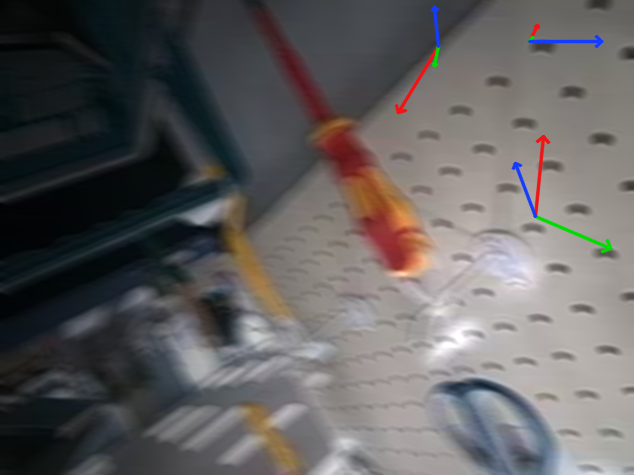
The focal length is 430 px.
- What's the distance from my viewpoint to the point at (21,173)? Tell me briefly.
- Looks like 381 mm.
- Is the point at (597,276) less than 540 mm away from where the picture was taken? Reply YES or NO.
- YES
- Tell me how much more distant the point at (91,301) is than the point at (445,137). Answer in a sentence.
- Depth difference is 1377 mm.
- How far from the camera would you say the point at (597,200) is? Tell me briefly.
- Maybe 235 mm.
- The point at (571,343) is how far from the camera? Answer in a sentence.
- I'd say 276 mm.
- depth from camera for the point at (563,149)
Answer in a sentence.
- The point at (563,149) sits about 237 mm away.
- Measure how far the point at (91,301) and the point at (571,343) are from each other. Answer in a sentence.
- It comes to 1745 mm.
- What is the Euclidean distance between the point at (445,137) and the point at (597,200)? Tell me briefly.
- approx 98 mm
